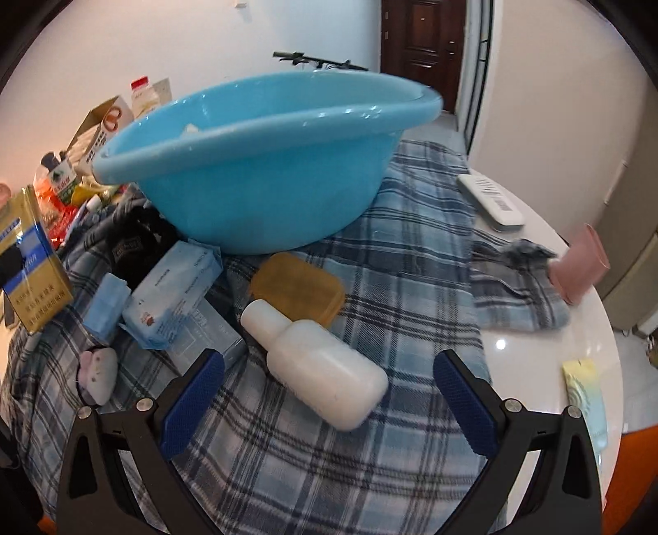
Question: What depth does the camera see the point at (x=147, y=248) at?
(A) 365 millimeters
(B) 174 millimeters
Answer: B

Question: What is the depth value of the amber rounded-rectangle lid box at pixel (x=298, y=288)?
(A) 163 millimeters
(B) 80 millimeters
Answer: A

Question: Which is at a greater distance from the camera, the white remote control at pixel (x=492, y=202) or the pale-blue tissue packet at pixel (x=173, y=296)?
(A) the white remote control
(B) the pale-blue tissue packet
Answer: A

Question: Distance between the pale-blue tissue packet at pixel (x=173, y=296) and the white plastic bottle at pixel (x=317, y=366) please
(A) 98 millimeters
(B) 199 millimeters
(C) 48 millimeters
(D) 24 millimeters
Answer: A

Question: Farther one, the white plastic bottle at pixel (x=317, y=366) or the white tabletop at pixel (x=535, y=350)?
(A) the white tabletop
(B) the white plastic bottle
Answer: A

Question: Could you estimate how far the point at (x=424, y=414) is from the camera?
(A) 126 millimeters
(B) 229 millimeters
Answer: A

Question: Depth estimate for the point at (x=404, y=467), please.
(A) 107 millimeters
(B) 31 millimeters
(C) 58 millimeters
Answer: A

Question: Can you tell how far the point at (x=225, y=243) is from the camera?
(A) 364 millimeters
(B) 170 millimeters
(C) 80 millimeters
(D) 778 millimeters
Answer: B

